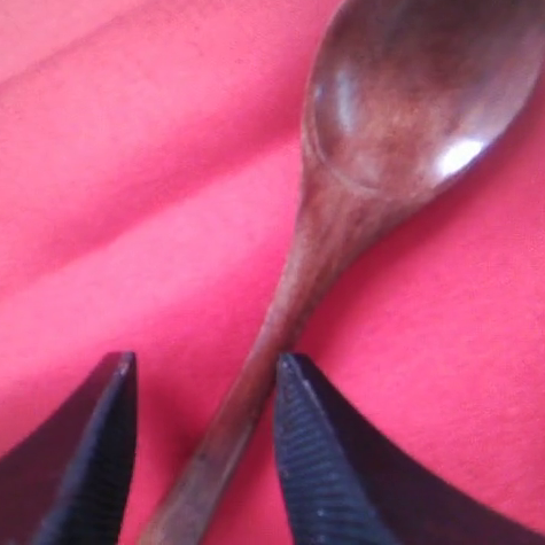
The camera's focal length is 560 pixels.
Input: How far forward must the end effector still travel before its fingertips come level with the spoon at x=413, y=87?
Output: 1.7cm
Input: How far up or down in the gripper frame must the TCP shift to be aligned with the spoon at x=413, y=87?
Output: up by 6.1cm
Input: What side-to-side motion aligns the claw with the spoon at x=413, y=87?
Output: right by 4.0cm
